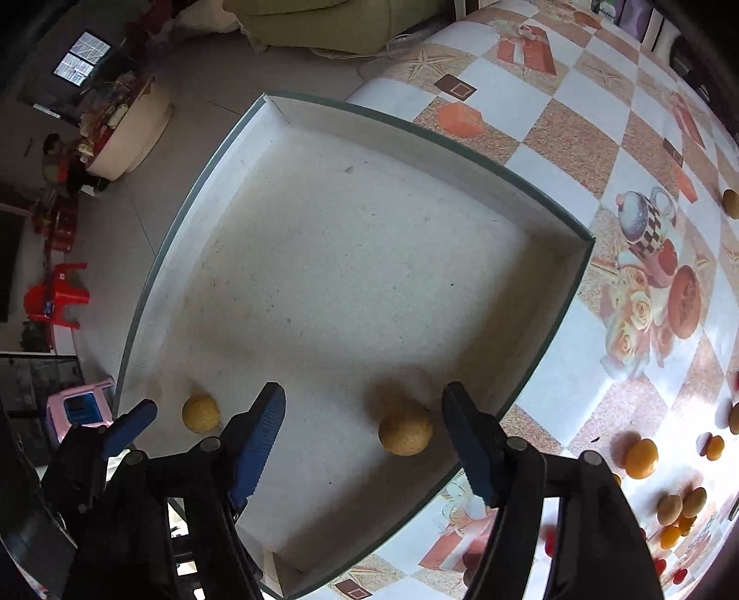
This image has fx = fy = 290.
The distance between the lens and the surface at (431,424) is 12.6 cm.
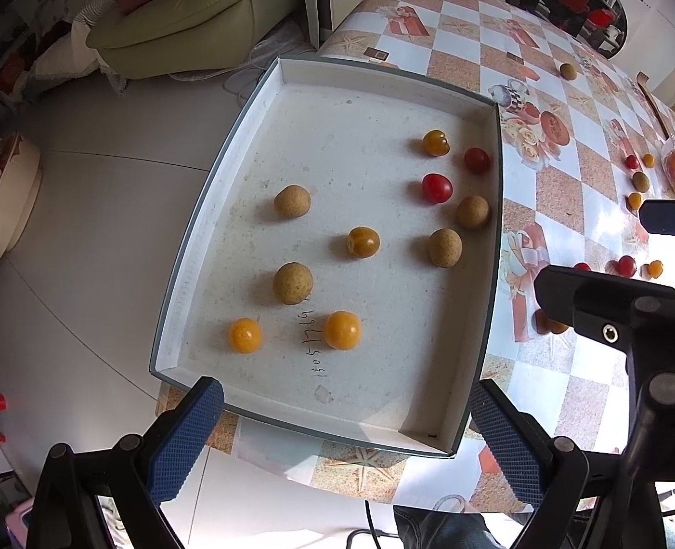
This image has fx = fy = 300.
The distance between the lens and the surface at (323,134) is 23.8 cm.
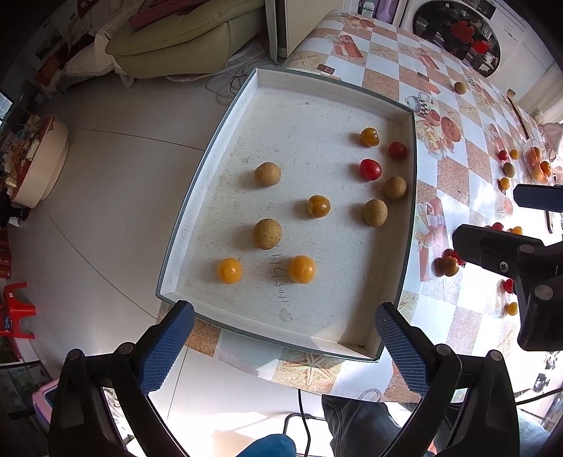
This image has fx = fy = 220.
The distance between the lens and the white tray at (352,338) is 19.3 cm.
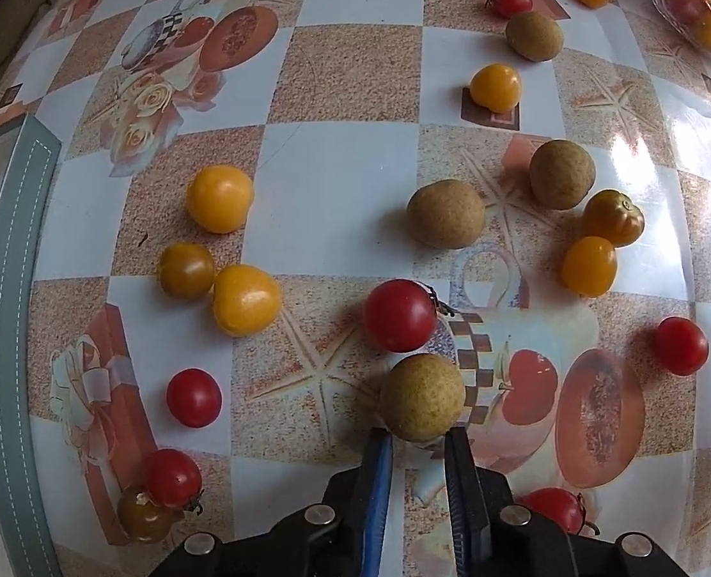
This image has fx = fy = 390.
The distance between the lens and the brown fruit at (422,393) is 11.0 cm.
